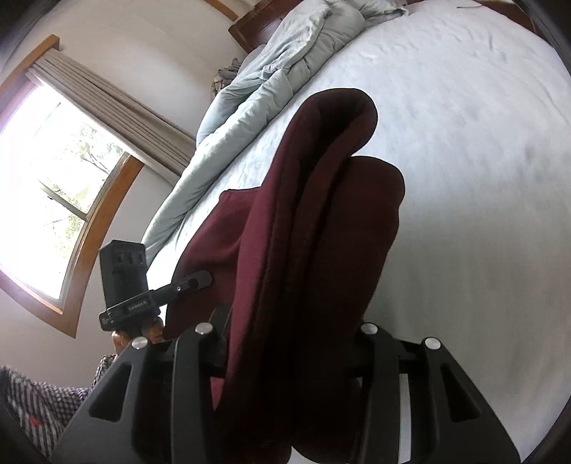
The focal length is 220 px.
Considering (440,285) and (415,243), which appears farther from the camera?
(415,243)

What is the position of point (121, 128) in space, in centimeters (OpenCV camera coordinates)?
(-110.9, -71.9, 102.7)

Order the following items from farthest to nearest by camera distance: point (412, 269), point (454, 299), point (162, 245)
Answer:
1. point (162, 245)
2. point (412, 269)
3. point (454, 299)

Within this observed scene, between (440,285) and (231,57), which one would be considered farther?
(231,57)

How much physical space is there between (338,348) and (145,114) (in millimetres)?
1707

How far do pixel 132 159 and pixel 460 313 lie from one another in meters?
1.760

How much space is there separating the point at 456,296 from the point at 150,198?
1.636 metres

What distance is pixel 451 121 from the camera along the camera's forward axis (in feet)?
0.760

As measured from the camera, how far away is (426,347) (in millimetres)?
60

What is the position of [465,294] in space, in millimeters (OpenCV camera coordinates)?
(160, 54, 142)

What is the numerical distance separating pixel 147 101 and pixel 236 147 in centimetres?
117.3

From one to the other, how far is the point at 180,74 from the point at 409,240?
6.955 feet

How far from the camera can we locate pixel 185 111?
4.641 ft

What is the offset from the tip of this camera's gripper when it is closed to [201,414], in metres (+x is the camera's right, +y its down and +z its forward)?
(-0.023, 0.011, -0.089)

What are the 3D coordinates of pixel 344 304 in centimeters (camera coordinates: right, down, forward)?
(2.1, 2.5, 7.4)

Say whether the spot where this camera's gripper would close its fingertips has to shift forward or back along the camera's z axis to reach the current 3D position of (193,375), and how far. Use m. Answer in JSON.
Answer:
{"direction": "back", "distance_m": 0.077}

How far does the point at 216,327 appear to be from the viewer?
8.0 centimetres

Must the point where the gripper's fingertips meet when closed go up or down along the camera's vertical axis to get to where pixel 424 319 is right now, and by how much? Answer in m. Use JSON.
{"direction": "down", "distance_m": 0.040}

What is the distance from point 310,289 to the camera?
7.6 centimetres

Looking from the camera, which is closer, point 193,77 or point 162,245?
point 162,245

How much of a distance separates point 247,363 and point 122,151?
6.025ft

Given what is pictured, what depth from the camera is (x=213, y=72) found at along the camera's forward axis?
1.565 metres

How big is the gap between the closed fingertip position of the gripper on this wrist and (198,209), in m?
0.732

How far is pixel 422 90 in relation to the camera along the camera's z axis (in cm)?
30.4

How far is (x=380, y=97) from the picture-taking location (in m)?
0.388

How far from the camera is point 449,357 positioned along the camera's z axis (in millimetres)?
52

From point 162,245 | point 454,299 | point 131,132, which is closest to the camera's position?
point 454,299
